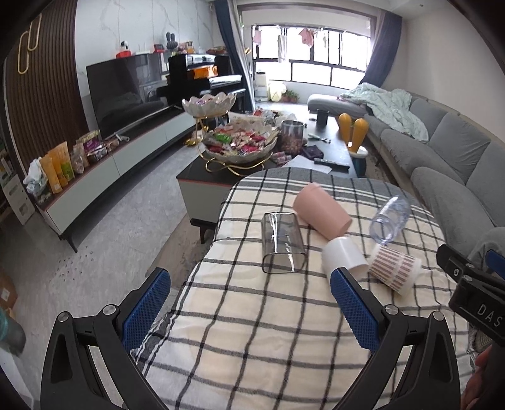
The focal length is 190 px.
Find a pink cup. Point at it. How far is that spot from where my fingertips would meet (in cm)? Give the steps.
Where the fingertips would meet: at (249, 264), depth ≈ 13.1 cm
Pink cup: at (312, 205), depth ≈ 34.2 cm
Forward = object depth - fingertip depth = 34.2 - 13.1 = 21.1 cm
Right of the fingertips ≈ 11.5 cm
Down from the fingertips ≈ -5.0 cm
Distance = sqrt(forward^2 + right^2 + down^2) = sqrt(21.1^2 + 11.5^2 + (-5.0)^2) = 24.5 cm
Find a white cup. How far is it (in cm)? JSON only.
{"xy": [341, 252], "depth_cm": 26.0}
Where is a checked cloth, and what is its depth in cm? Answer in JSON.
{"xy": [244, 338], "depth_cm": 22.6}
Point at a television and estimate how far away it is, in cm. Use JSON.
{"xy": [123, 86], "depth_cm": 117.8}
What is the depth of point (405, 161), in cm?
94.6
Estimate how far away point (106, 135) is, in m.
1.200
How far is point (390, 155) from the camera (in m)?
1.225
